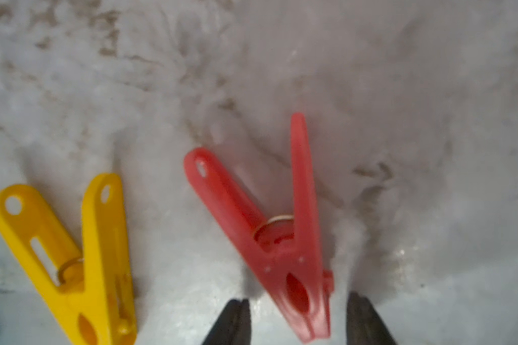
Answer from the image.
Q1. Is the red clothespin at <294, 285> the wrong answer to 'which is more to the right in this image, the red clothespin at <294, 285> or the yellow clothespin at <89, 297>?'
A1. no

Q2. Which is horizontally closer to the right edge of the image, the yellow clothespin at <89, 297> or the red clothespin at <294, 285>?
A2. the red clothespin

